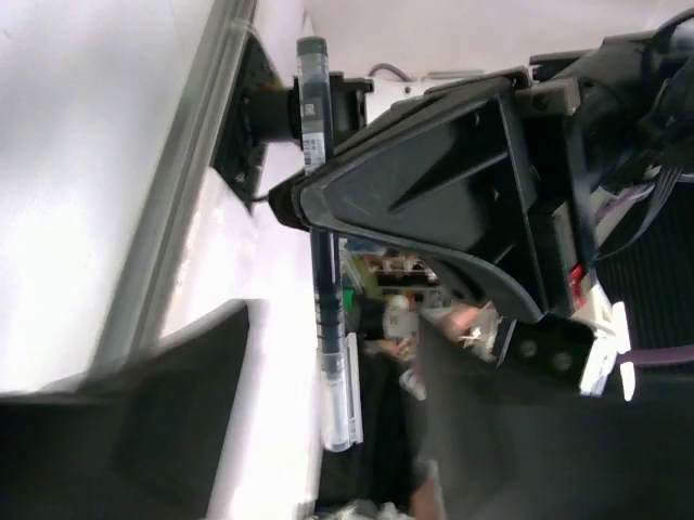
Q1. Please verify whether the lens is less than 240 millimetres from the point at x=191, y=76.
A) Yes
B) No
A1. B

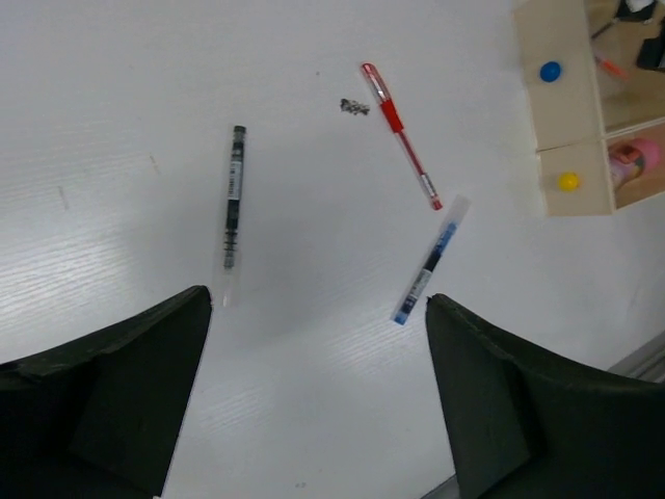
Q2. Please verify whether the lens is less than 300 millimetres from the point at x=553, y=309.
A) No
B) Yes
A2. A

